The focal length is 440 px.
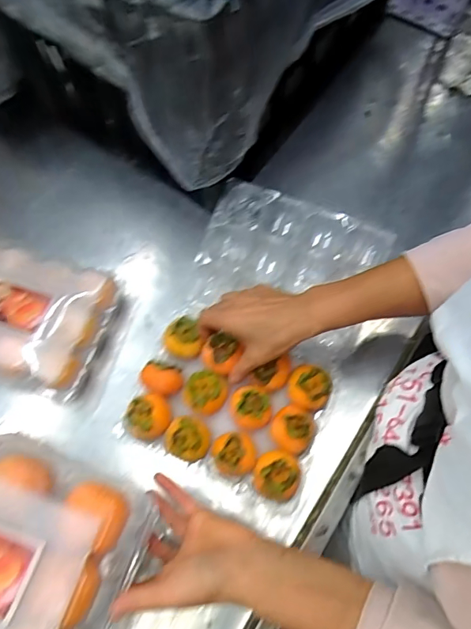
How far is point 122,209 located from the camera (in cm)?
62.0

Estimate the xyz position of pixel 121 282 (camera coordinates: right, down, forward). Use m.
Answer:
(-0.152, -0.041, 0.586)

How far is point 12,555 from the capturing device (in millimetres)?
322

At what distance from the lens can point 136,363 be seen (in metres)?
0.555

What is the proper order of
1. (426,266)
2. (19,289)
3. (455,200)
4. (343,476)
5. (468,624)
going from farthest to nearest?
1. (455,200)
2. (19,289)
3. (343,476)
4. (426,266)
5. (468,624)

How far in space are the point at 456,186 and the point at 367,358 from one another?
28.9 cm

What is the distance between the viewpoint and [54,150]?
26.00 inches

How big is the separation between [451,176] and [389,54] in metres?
0.239

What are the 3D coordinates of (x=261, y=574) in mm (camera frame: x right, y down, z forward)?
(19, 191, 310)

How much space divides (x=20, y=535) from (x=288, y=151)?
0.573 meters

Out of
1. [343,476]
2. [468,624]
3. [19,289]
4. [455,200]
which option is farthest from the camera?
[455,200]

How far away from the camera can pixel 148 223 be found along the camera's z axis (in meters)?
0.616

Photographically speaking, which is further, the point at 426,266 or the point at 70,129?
the point at 70,129

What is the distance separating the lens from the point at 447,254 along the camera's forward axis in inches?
15.76

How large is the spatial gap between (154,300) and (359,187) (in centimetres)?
32.7

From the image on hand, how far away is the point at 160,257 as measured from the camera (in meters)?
0.597

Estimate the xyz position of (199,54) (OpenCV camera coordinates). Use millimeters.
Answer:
(-32, -229, 405)

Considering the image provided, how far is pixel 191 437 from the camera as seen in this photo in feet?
1.516

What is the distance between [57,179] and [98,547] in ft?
1.718

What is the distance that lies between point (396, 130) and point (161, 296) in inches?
16.96

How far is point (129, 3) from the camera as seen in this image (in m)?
0.401

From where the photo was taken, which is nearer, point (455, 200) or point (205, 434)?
point (205, 434)

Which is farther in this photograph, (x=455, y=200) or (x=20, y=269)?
(x=455, y=200)
